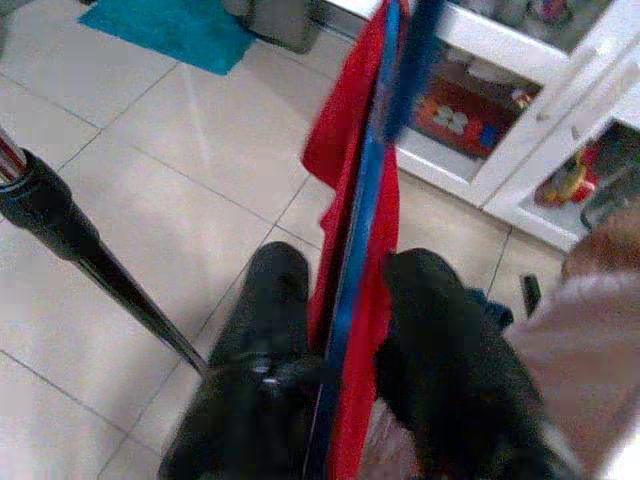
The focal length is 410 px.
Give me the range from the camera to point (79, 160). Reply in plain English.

I'd say 99.1 centimetres.

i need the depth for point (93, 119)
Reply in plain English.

Approximately 104.6 centimetres.

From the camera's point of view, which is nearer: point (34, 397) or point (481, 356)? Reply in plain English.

The closer one is point (481, 356).

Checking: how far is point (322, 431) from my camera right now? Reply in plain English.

Roughly 7.1 centimetres from the viewpoint.

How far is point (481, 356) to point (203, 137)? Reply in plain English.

About 108.7 centimetres.

